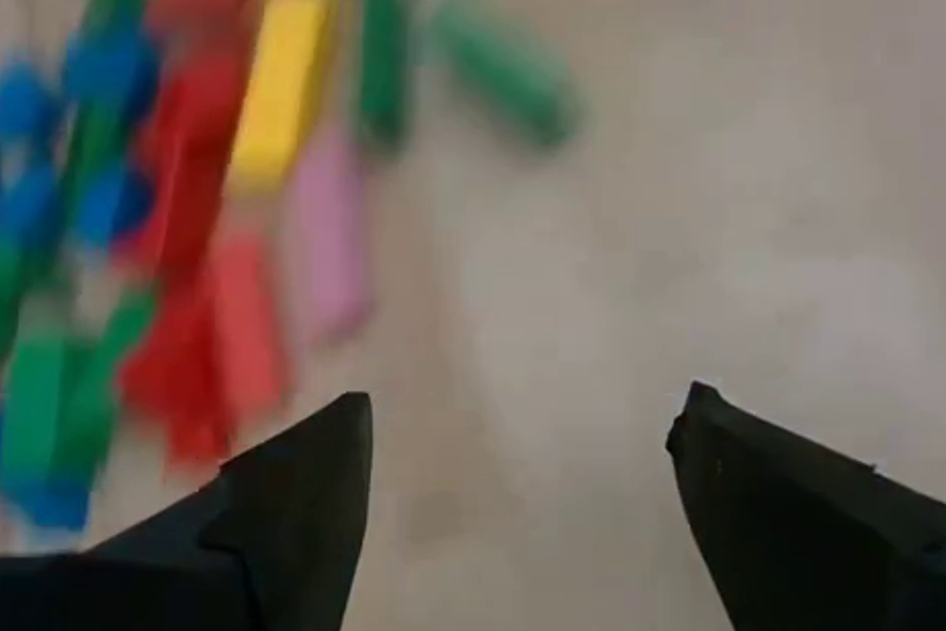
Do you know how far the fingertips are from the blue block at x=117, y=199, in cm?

24.3 cm

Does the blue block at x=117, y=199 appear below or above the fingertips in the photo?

above

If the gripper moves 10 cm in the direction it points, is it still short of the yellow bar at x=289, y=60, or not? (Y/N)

Y

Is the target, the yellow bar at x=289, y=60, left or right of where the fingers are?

left

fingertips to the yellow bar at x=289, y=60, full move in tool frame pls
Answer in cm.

left: 8.5 cm, up: 5.4 cm and forward: 20.9 cm

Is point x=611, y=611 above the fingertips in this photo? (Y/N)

N

